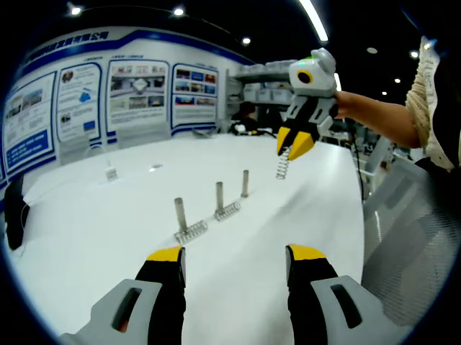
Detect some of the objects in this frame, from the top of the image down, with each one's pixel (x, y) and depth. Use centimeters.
1. white storage bin: [272, 67]; 197.2 cm
2. white storage bin: [257, 68]; 217.3 cm
3. metal shelf: [279, 76]; 207.6 cm
4. wall poster: [194, 89]; 215.8 cm
5. white storage bin: [263, 95]; 231.6 cm
6. white storage bin: [250, 95]; 246.7 cm
7. wall poster: [136, 96]; 153.6 cm
8. white storage bin: [279, 96]; 214.2 cm
9. gray mesh chair: [133, 136]; 86.1 cm
10. white power adapter: [111, 172]; 34.0 cm
11. metal rod: [219, 185]; 24.0 cm
12. metal rod: [245, 193]; 31.5 cm
13. metal rod: [178, 202]; 18.7 cm

